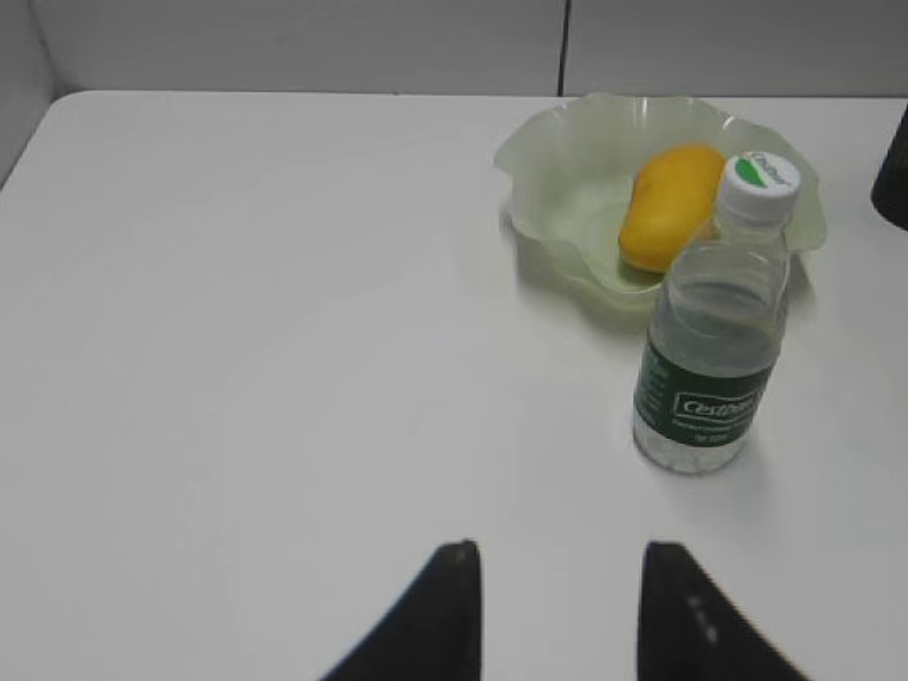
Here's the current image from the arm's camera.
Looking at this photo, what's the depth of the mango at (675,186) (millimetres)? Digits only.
533
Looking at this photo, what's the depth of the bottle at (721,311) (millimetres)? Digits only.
364
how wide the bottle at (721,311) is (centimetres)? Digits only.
5.6
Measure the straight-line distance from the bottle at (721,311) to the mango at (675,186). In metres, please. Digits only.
0.193
